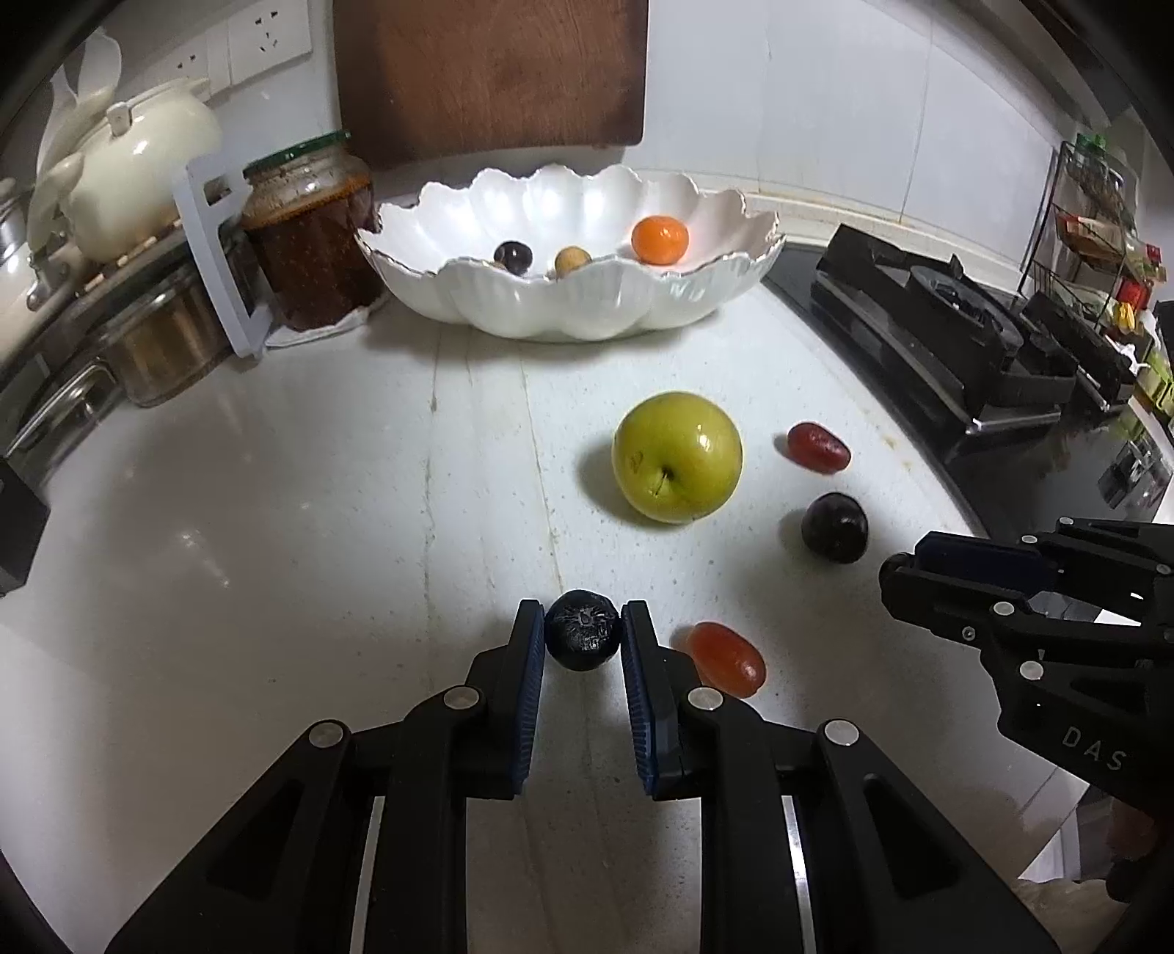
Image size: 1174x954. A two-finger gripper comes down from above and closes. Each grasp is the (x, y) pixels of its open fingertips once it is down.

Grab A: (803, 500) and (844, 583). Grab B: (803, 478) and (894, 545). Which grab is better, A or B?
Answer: A

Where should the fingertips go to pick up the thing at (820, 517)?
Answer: [[781, 503], [877, 578]]

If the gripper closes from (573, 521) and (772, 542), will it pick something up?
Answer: No

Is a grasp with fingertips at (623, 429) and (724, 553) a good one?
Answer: Yes

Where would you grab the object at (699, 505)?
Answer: [[578, 470], [759, 481]]

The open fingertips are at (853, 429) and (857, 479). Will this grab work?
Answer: No

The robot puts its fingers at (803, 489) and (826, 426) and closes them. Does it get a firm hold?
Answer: Yes

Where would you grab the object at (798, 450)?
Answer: [[816, 495], [827, 426]]

